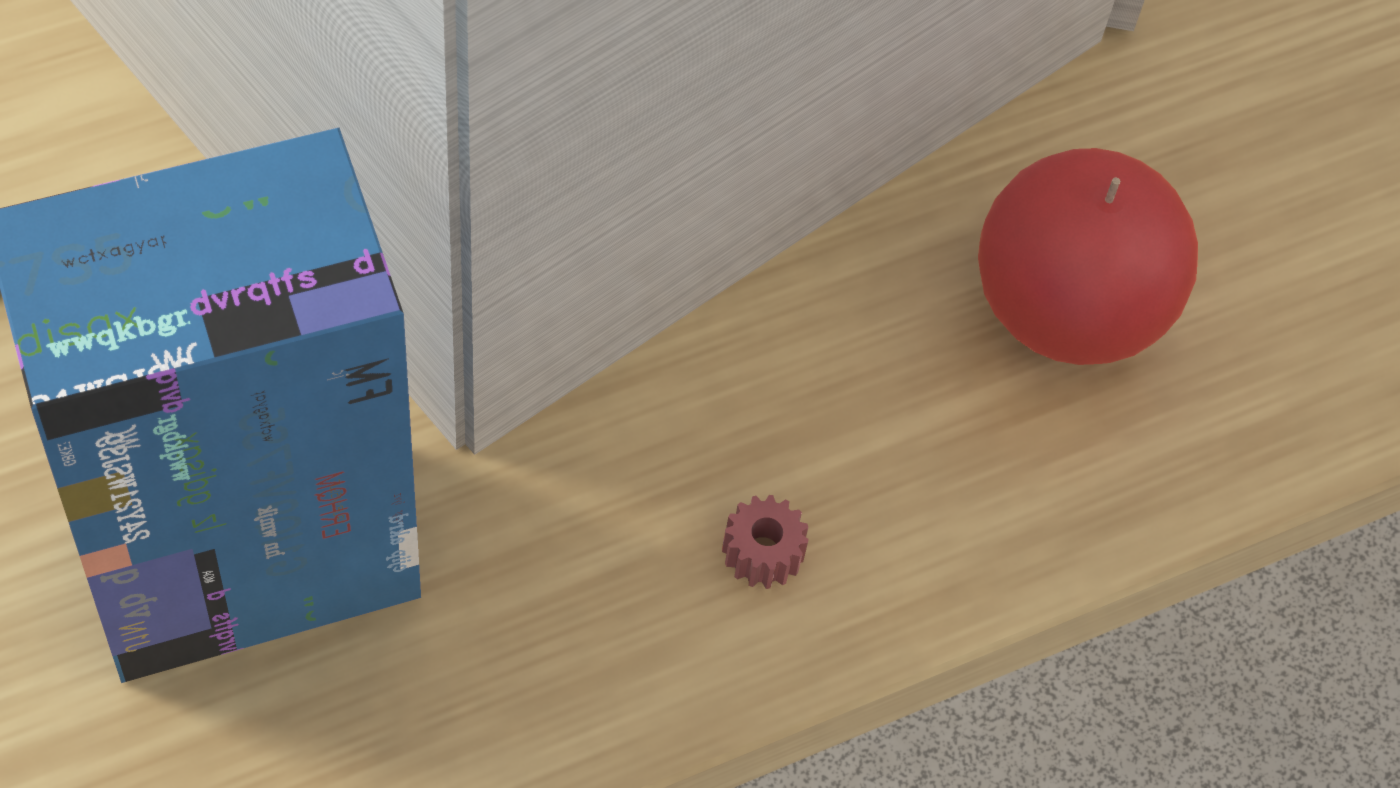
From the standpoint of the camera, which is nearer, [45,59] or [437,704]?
[437,704]

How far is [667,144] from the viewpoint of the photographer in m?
0.70

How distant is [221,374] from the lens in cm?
59.7

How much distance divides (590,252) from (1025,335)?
14.7 centimetres

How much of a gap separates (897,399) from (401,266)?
0.17 m

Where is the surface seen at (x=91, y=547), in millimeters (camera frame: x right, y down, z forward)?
(-160, 40, 647)

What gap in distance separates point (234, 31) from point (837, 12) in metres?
0.18

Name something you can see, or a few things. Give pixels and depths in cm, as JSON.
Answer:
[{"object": "box", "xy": [219, 397], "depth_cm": 60.6}]

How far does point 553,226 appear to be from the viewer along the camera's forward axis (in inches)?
27.20

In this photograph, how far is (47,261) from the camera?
601mm

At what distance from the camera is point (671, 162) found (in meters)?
0.71

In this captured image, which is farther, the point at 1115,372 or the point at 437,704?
the point at 1115,372

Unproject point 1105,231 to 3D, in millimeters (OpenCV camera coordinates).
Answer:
(124, -50, 752)

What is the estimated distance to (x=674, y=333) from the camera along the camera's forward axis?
79.6 cm

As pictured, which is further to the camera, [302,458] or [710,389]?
[710,389]

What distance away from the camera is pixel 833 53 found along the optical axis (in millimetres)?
731

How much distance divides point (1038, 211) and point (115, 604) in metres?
0.30

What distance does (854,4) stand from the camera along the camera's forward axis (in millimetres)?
716
